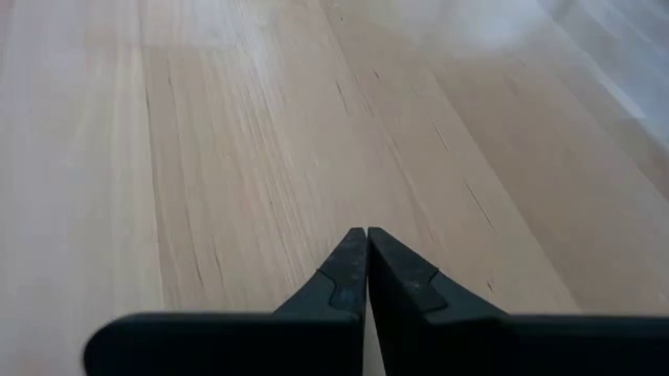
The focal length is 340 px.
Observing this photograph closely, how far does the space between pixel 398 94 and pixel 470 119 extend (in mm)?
40

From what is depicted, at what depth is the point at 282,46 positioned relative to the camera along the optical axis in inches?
6.76

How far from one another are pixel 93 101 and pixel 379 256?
0.409 ft

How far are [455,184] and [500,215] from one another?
2.3 cm

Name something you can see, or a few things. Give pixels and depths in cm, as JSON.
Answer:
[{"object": "tabletop", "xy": [356, 189], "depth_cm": 13.6}]

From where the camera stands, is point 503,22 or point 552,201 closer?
point 552,201

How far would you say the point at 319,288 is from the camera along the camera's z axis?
0.217ft

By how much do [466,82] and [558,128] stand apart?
2.24 inches

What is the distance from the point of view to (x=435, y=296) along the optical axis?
0.204 feet

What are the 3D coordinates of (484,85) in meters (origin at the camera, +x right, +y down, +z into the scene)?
(0.086, -0.059, 0.193)

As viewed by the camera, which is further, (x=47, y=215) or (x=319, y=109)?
(x=319, y=109)

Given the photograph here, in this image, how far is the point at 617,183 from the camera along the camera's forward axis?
174 mm

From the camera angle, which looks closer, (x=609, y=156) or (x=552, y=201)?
(x=552, y=201)

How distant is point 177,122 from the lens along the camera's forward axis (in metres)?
0.134

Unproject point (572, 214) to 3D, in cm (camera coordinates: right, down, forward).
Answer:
(11.0, 1.2, 15.6)

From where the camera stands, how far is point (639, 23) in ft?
0.957

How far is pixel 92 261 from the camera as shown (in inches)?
3.97

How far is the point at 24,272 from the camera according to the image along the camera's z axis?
96 millimetres
